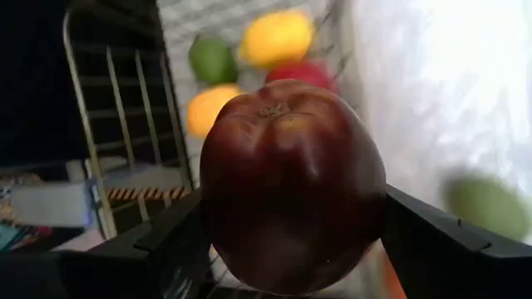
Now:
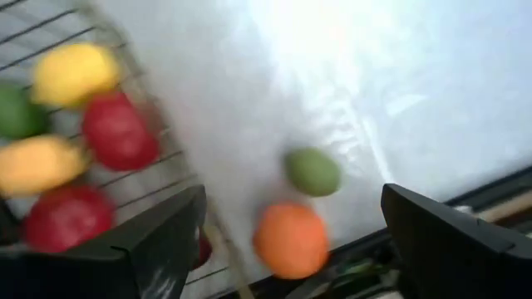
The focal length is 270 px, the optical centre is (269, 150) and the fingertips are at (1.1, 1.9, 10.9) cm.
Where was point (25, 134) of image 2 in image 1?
[218, 83]
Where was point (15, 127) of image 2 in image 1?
[214, 75]
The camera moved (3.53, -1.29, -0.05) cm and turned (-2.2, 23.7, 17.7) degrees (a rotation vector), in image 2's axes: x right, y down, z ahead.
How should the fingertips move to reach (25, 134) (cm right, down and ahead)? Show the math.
Match in image 1: (218, 83)
Lens distortion: too large to triangulate
Depth by eye ≈ 22.7 cm
Right of the camera ≈ -20.8 cm
Down from the camera ≈ -1.3 cm
Offset = (right, down, depth) - fingertips = (-20.8, -1.3, 22.7) - (1.1, 1.9, 10.9) = (-21.9, -3.2, 11.8) cm
Between the fingers? no
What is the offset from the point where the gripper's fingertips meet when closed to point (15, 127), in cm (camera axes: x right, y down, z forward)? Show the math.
Match in image 1: (214, 75)
Lens distortion: too large to triangulate
Depth by eye ≈ 22.1 cm
Right of the camera ≈ -21.1 cm
Down from the camera ≈ -1.9 cm
Offset = (right, down, depth) - fingertips = (-21.1, -1.9, 22.1) - (1.1, 1.9, 10.9) = (-22.2, -3.8, 11.2) cm
Between the fingers? no
